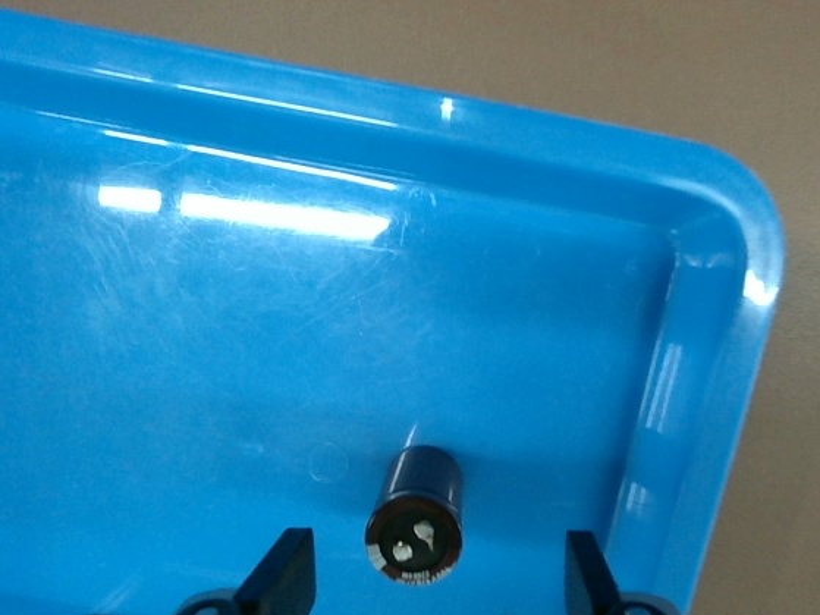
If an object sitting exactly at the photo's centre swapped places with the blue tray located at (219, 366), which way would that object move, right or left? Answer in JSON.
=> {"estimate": "left"}
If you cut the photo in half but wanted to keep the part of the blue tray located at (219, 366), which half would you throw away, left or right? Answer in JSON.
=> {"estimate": "right"}
